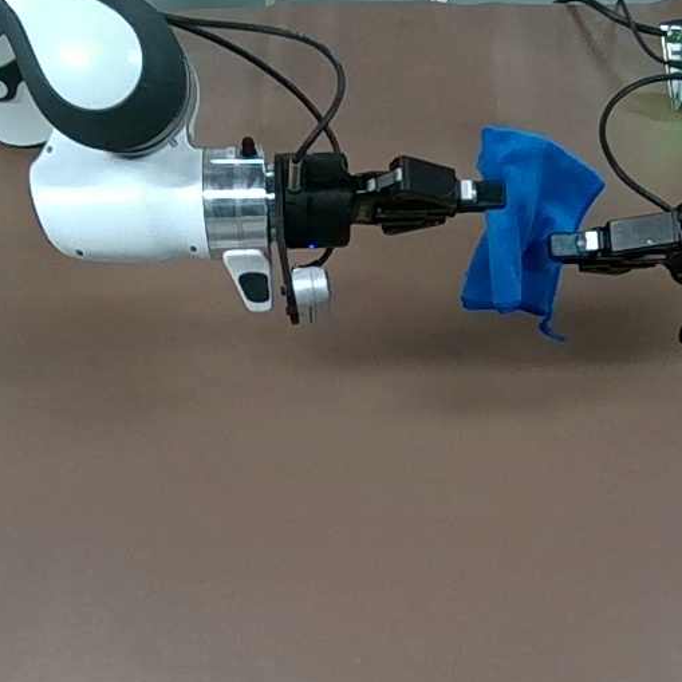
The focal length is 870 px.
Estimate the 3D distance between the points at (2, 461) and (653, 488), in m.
0.839
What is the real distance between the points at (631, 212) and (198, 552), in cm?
75.8
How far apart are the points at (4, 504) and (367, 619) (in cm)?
48.7
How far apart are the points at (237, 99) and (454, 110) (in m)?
0.330
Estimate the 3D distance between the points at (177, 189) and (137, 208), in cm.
3.3
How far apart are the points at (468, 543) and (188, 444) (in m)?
0.383
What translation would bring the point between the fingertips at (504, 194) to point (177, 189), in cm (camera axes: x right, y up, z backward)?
-25.2, -1.1, 6.1
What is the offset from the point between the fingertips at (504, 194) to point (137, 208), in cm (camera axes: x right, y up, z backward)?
-28.1, -2.6, 6.5
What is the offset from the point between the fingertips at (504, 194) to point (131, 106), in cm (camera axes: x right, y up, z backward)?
-25.8, 1.7, 15.8
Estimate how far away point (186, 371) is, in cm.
117.3
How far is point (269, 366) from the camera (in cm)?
117.6
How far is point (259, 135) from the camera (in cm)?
129.6
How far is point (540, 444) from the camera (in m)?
1.127
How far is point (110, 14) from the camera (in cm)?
54.0
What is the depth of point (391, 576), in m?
1.069
